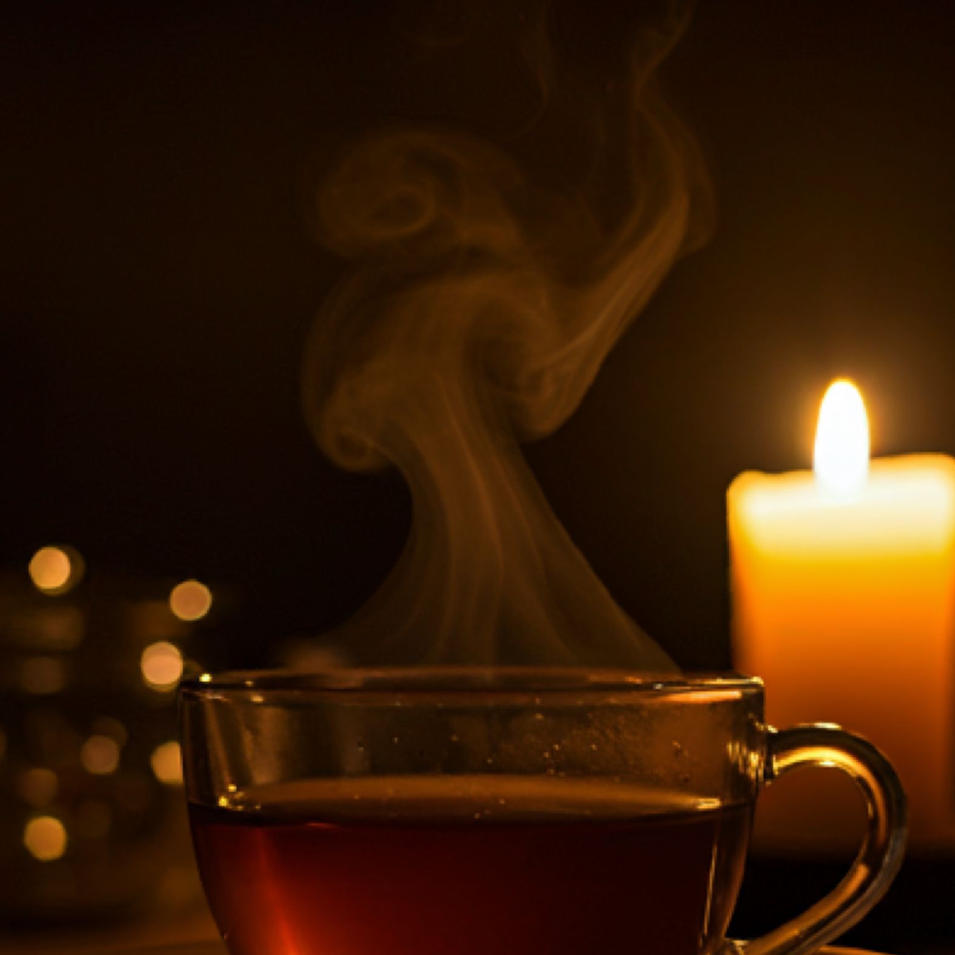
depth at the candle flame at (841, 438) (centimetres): 64.3
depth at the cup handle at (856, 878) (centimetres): 44.9
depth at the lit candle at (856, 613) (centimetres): 64.1
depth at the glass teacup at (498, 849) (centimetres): 42.2
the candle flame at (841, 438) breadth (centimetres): 1.3
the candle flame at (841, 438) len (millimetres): 27
